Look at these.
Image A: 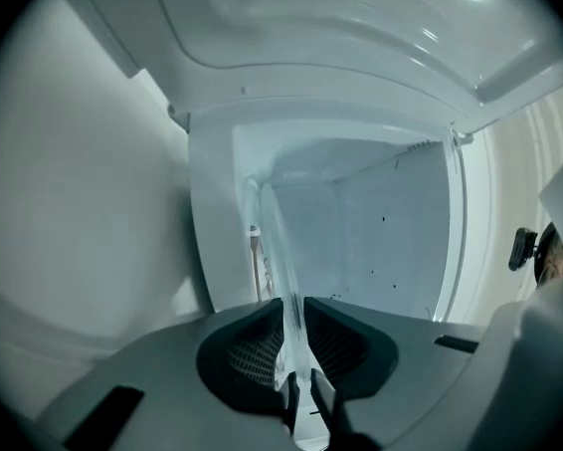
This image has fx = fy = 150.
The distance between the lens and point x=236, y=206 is 8.5 centimeters.
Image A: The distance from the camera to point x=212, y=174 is 8.2 centimeters.
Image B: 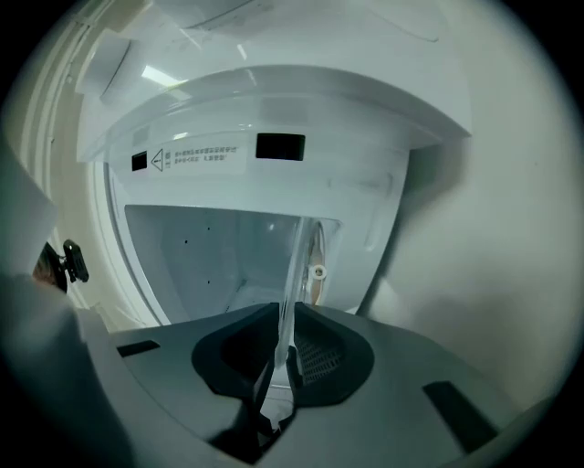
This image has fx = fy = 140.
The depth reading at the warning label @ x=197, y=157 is 6.0 centimeters.
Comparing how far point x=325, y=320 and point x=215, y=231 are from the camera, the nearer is point x=325, y=320.
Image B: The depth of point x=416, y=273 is 6.2 centimeters.
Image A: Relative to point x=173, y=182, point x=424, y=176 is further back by 2.5 centimeters.
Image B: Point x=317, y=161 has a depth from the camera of 5.7 centimeters.
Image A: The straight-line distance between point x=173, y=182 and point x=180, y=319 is 8.9 centimeters.
